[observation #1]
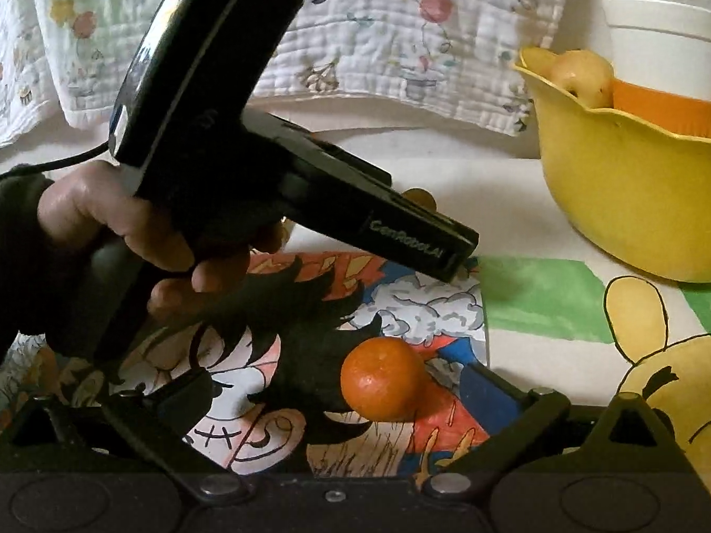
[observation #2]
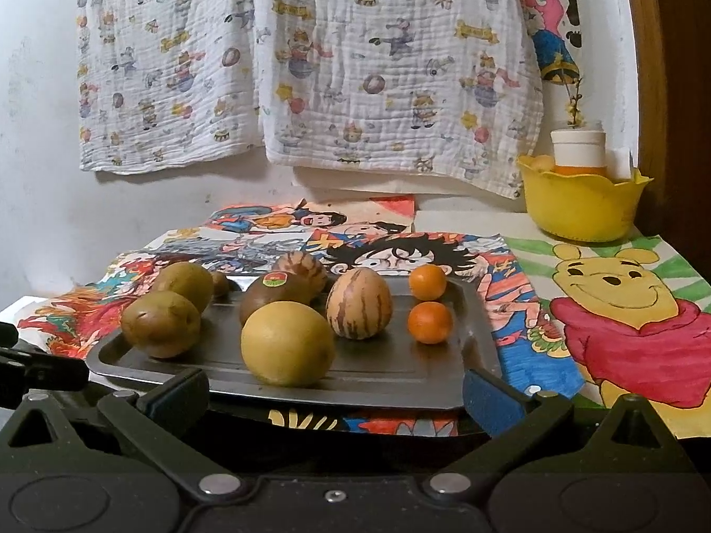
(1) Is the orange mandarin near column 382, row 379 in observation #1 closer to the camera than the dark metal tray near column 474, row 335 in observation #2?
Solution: yep
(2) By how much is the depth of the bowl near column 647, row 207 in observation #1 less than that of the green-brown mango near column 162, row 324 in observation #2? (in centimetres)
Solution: 12.0 cm
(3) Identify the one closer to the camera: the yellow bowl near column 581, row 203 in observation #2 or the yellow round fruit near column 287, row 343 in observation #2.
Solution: the yellow round fruit
